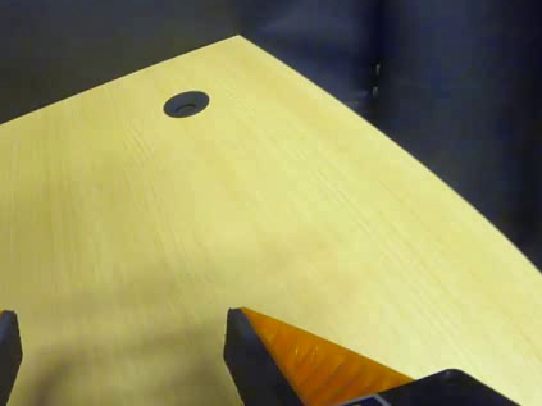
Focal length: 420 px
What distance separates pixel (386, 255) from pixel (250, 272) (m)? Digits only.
0.098
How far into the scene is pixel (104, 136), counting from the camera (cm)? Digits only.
43.4
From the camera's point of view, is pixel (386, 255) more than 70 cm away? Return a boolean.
False
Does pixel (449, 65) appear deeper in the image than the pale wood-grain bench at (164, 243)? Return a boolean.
True
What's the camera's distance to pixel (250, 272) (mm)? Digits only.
294
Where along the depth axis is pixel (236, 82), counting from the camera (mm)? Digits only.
479
